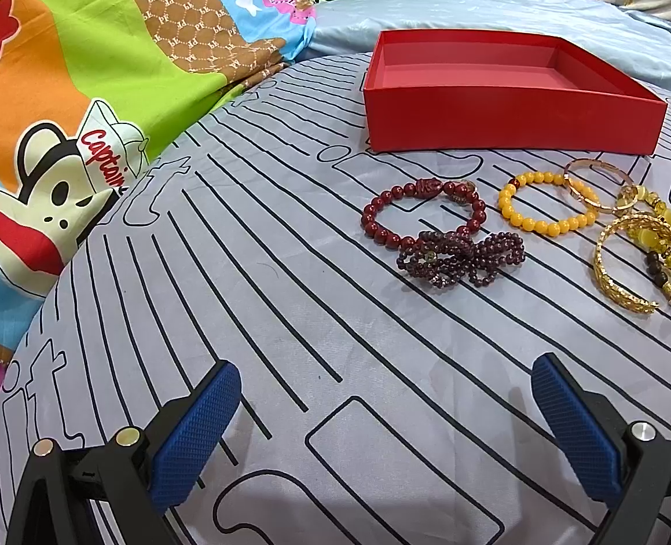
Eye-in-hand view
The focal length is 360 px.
the point at x=580, y=0 depth value (cm): 68
the point at x=290, y=424/the point at x=152, y=299 closer to camera: point at x=290, y=424
depth reading for the point at x=127, y=376 (cm): 16
lens-to-point at x=475, y=289 distance (cm): 16
camera proximity the point at x=658, y=99 vs the point at x=631, y=397: point at x=631, y=397
range the point at x=631, y=397 to the point at x=290, y=424 (cm): 14
